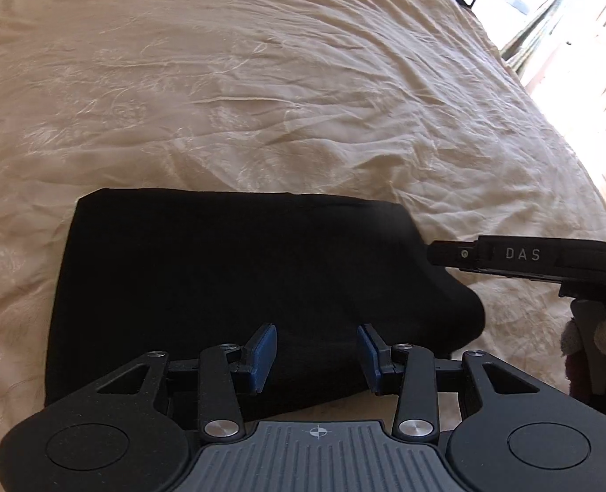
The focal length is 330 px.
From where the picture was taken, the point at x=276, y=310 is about 21 cm away.
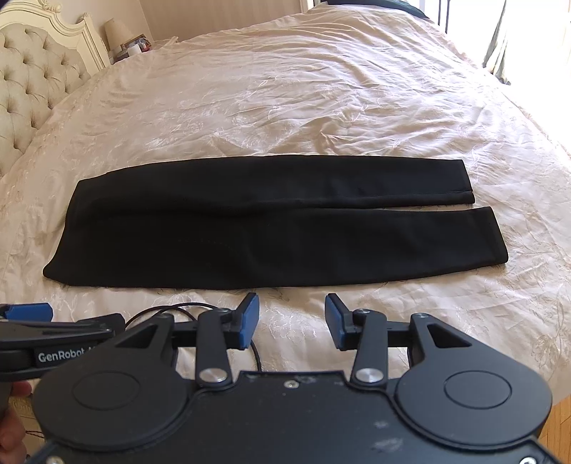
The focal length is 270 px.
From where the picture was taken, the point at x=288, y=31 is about 89 cm away.
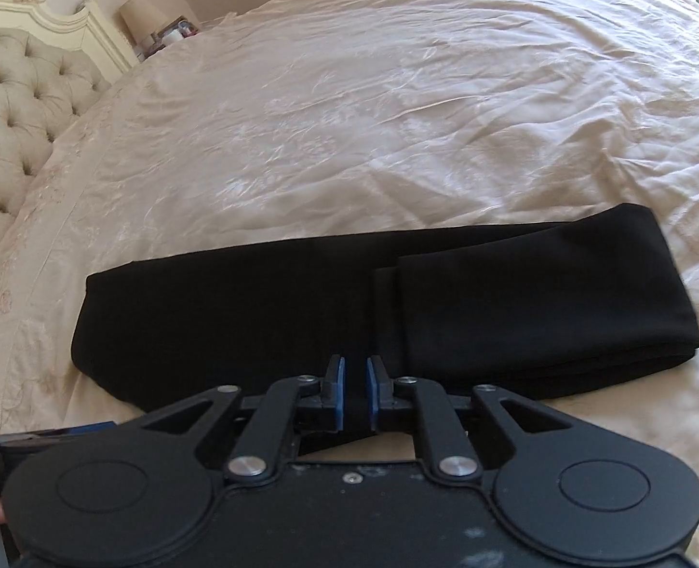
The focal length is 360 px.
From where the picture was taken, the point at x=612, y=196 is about 22 cm away.
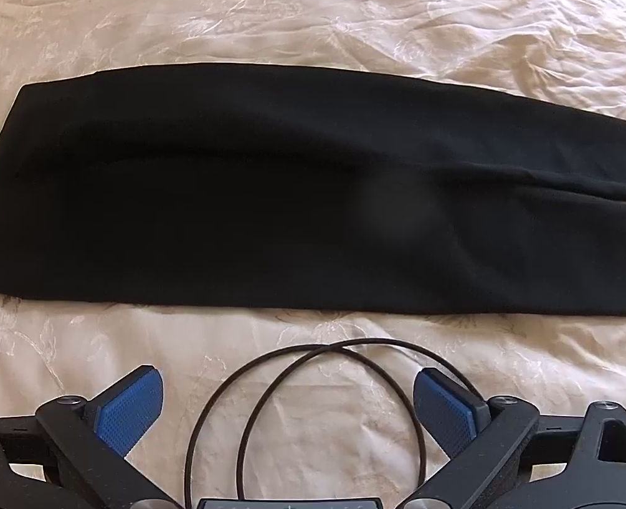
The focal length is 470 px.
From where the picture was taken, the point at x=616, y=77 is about 43 cm away.
